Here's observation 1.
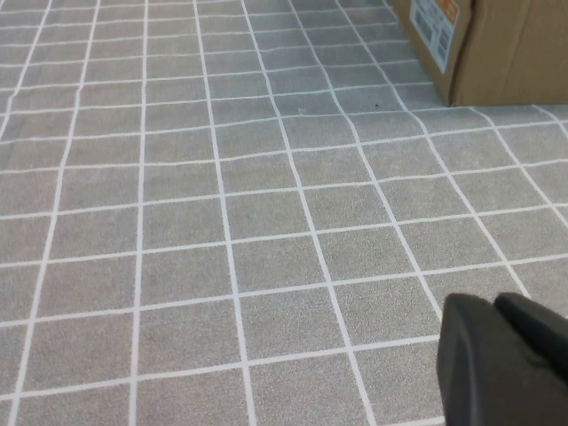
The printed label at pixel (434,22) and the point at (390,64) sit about 5 cm from each other.
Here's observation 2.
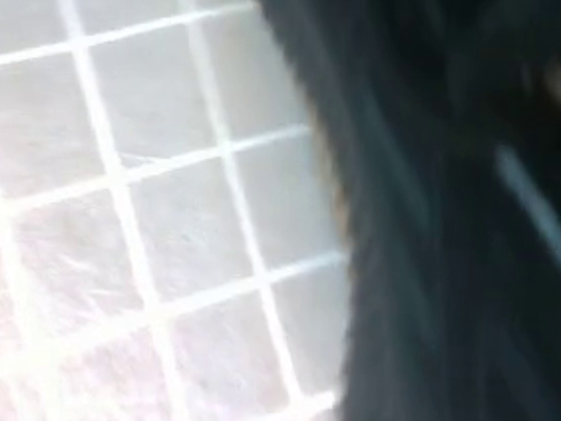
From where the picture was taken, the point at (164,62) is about 42 cm away.
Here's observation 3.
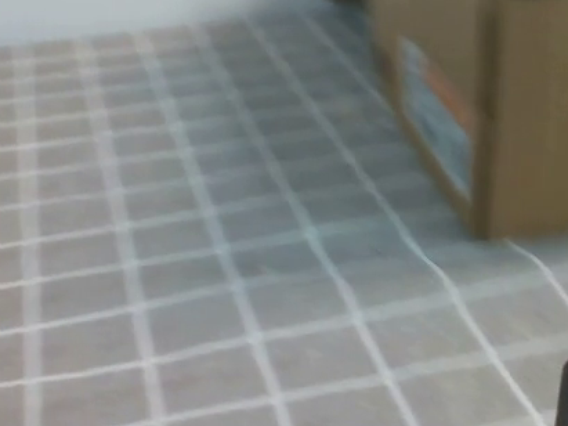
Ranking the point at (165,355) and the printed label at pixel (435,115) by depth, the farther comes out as the printed label at pixel (435,115).
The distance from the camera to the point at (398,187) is 48 cm.
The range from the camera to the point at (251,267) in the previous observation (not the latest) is 43 cm.
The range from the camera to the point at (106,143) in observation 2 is 42 cm.
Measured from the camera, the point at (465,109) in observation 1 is 40 cm away.
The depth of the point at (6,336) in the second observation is 40 cm.
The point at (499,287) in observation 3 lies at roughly 40 cm from the camera.
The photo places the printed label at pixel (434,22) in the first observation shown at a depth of 42 cm.
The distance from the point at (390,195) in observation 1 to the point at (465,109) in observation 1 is 12 cm.
